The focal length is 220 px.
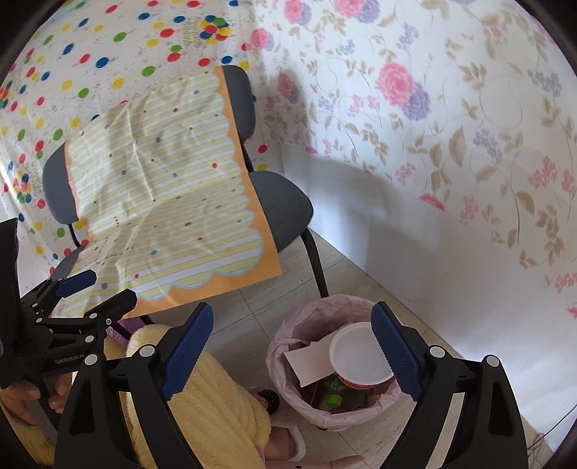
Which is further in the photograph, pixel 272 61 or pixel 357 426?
pixel 272 61

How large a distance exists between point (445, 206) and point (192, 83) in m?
0.729

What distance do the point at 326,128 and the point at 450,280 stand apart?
0.592m

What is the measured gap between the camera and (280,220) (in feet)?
1.251

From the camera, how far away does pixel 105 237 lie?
473mm

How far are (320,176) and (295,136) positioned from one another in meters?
0.203

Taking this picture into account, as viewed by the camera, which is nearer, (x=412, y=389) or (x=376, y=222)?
(x=412, y=389)

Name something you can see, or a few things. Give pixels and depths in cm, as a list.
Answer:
- white paper sheet (310, 363): 36.9 cm
- small trash bin (289, 346): 42.2 cm
- white round cup (361, 355): 36.6 cm
- green-capped bottle (334, 399): 36.4 cm

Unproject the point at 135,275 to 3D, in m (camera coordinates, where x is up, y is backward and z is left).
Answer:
(-0.052, -0.333, 0.283)

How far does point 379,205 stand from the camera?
2.043 feet

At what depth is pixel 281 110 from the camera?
0.801 m

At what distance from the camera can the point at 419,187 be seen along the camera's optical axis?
0.464 meters

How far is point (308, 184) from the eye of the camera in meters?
0.922

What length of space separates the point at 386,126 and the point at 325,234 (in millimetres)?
603

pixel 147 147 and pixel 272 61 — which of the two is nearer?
pixel 147 147

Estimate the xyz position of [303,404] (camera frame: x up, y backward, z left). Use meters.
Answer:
(-0.275, -0.318, -0.023)

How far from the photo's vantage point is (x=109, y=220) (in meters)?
0.525

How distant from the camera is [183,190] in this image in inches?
22.91
